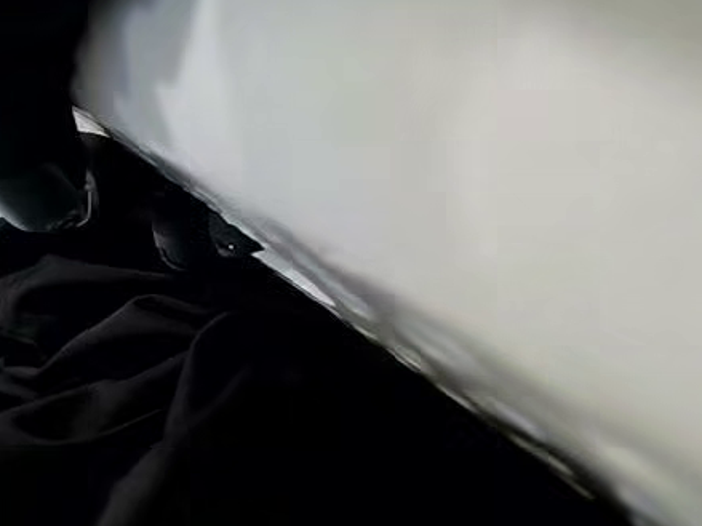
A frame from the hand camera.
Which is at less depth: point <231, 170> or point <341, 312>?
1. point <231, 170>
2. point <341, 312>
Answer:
1.
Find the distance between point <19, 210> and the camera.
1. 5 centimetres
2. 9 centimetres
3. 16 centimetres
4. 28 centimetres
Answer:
2.
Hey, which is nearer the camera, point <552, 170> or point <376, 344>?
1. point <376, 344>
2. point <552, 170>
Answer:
2.
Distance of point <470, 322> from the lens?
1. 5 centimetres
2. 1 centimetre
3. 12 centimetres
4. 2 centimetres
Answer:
1.
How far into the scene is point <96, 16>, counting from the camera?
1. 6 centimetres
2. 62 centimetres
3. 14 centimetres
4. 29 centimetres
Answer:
1.
